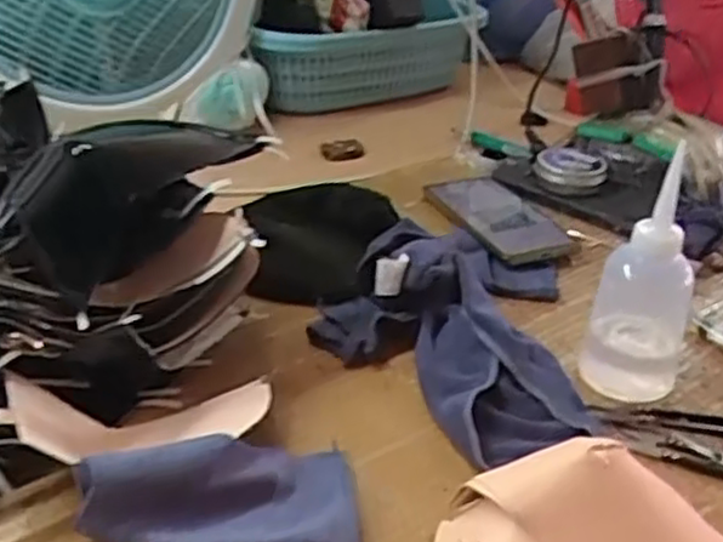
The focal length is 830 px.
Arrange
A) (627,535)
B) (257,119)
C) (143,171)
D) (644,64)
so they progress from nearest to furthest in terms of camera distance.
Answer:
(627,535) < (143,171) < (644,64) < (257,119)

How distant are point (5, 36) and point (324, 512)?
58.8 centimetres

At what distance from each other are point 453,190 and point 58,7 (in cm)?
40.8

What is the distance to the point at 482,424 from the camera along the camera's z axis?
51.3cm

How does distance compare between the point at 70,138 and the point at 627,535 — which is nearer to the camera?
the point at 627,535

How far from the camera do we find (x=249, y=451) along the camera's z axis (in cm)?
46.4

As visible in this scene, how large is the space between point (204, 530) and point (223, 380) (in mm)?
129

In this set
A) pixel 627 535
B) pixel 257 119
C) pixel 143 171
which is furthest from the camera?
pixel 257 119

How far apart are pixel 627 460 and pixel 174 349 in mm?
282

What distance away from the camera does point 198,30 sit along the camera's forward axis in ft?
2.920

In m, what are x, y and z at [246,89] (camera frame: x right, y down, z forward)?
(-0.126, -0.201, 0.925)

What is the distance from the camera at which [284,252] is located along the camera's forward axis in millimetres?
643

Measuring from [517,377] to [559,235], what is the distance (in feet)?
0.815

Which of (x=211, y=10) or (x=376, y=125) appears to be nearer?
(x=211, y=10)

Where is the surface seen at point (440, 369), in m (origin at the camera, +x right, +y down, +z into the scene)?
(0.052, 0.064, 0.546)

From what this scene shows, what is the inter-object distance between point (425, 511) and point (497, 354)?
0.128 metres

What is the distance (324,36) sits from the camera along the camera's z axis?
94.5 cm

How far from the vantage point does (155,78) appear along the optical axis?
2.900ft

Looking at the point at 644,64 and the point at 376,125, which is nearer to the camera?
the point at 644,64

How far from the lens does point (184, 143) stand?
52.3 cm

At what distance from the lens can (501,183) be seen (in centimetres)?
82.5

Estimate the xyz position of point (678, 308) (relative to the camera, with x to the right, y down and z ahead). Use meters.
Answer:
(0.203, 0.024, 0.526)

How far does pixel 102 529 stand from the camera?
1.387ft
